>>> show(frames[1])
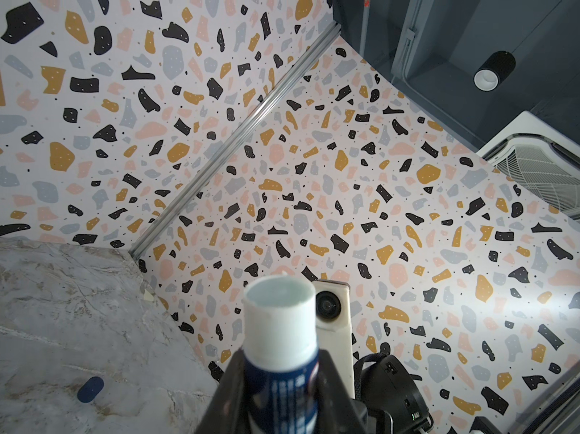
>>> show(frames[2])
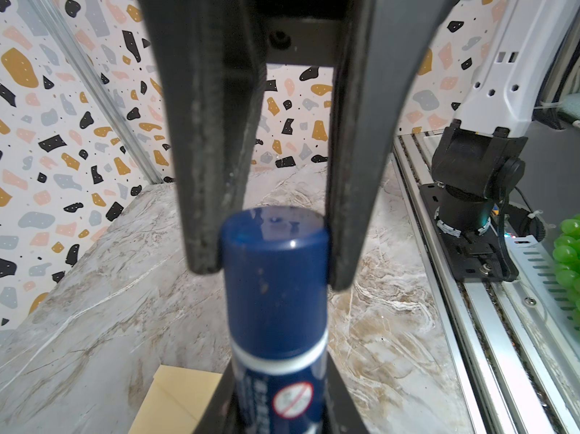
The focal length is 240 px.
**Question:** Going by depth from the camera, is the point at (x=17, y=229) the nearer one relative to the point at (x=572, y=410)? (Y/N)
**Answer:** N

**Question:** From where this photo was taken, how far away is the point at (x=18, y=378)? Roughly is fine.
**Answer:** 352mm

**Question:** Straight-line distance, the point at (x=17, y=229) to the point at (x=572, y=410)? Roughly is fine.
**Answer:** 843mm

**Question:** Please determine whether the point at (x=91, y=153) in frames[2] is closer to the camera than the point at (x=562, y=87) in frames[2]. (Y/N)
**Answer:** N

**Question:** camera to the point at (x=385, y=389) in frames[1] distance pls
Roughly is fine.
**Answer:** 222mm

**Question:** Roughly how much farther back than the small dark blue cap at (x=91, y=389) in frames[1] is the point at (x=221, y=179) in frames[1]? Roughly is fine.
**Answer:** 437mm

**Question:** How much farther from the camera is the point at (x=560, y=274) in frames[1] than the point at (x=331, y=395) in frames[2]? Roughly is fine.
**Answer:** 548mm

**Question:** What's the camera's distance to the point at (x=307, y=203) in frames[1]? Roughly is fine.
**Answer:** 751mm

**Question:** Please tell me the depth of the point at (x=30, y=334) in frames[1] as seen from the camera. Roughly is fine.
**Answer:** 374mm

